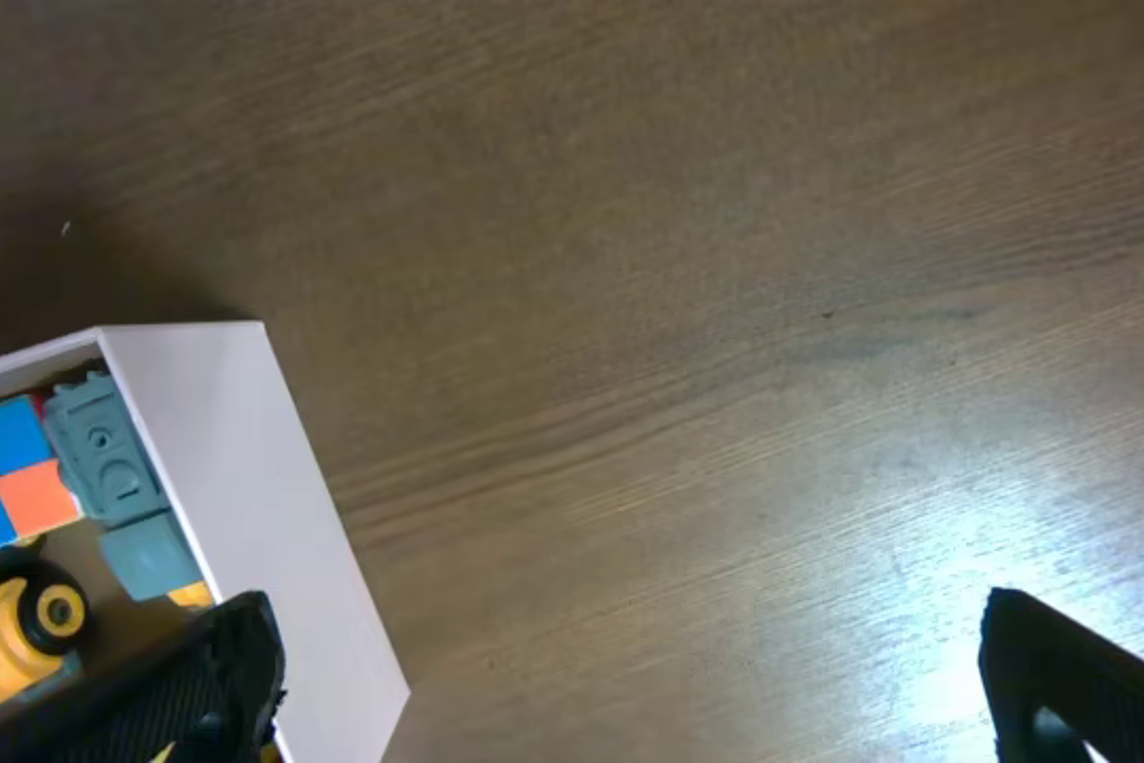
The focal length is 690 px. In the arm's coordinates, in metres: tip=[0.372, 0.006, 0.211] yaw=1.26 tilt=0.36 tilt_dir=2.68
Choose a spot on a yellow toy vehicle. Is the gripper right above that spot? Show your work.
Yellow toy vehicle: at (13, 626)
Where the gripper would land: (587, 419)
Error right in the image ≈ -0.231 m
Error up in the image ≈ -0.081 m
Image right, in the arm's axes = (cos(yaw), sin(yaw)) = (cos(1.26), sin(1.26)) = (0.306, 0.952)
Image up, in the arm's axes = (-sin(yaw), cos(yaw)) = (-0.952, 0.306)
Move = error right * image right + error up * image up = -0.231 * (0.306, 0.952) + (-0.081) * (-0.952, 0.306) = (0.006, -0.245) m
New position = tip + move = (0.372, 0.006) + (0.006, -0.245) = (0.378, -0.239) m
Length of the move = sqrt(0.006^2 + (-0.245)^2) = 0.245 m
Lined up (within 0.02 m)? 0.245 >= 0.02, so no
